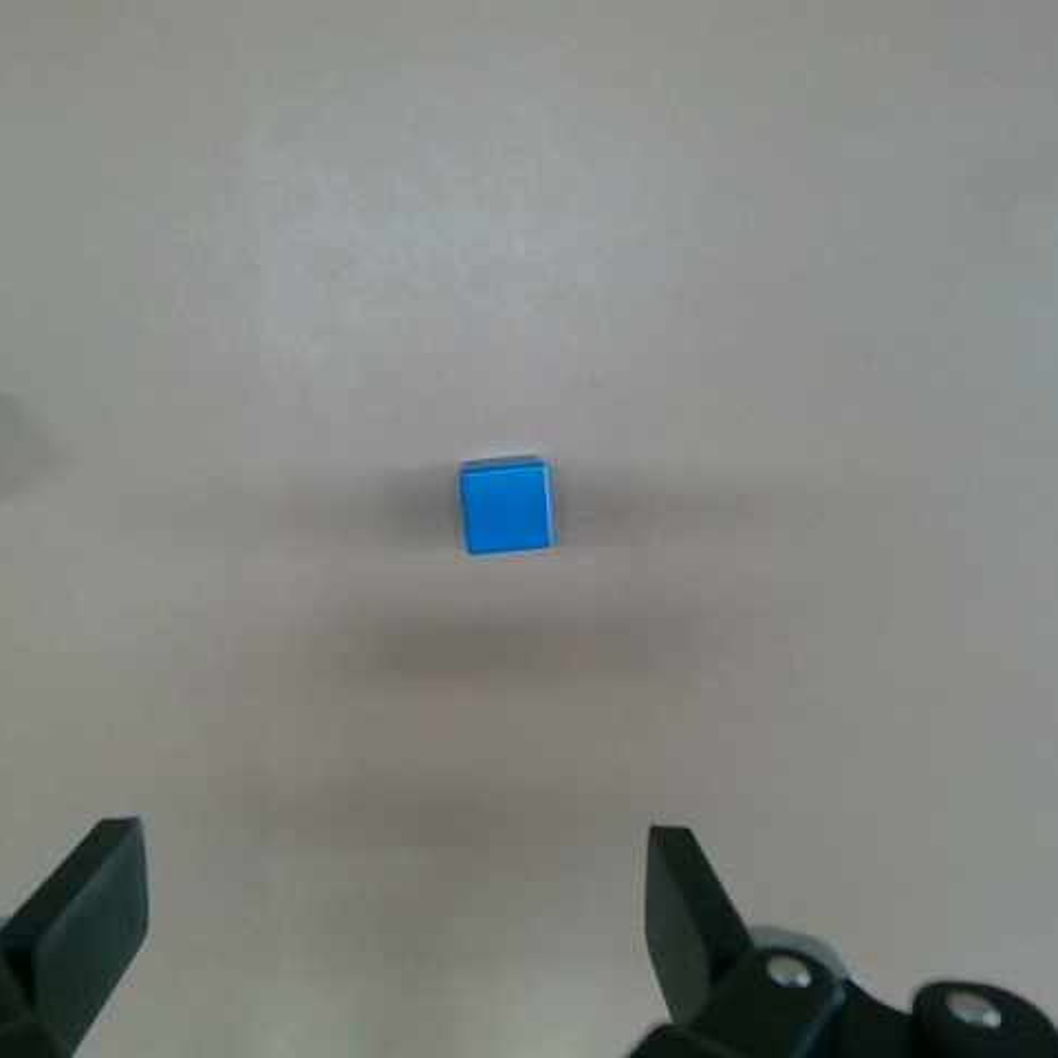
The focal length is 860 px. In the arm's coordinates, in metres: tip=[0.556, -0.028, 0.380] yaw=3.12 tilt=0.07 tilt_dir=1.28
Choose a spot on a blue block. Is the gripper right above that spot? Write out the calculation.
Blue block: pixel (505, 494)
Spot straight below the gripper: (447, 518)
Error right in the image ≈ 0.035 m
Error up in the image ≈ 0.022 m
Image right, in the arm's axes = (cos(yaw), sin(yaw)) = (cos(3.12), sin(3.12)) = (-1.000, 0.022)
Image up, in the arm's axes = (-sin(yaw), cos(yaw)) = (-0.022, -1.000)
Move = error right × image right + error up × image up = 0.035 × (-1.000, 0.022) + 0.022 × (-0.022, -1.000) = (-0.035, -0.021) m
Target = tip + move = (0.556, -0.028) + (-0.035, -0.021) = (0.521, -0.049) m
Distance to move = √((-0.035)² + (-0.021)²) = 0.041 m
Lined up (within 0.02 m)? 0.041 ≥ 0.02, so no
